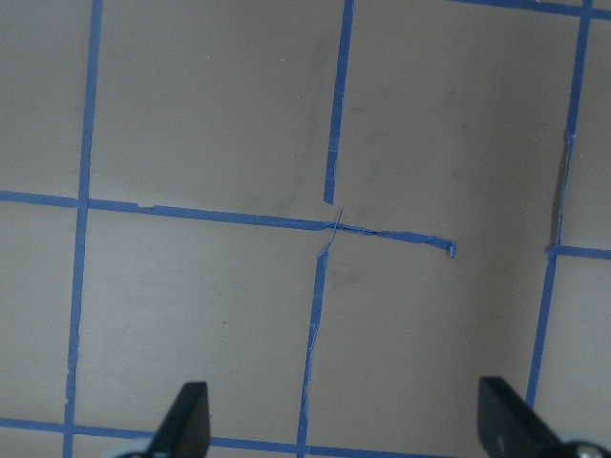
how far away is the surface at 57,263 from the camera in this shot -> 44.9 cm
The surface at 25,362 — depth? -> 45.7 cm
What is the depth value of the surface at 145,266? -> 45.1 cm
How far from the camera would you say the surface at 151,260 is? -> 45.1 cm
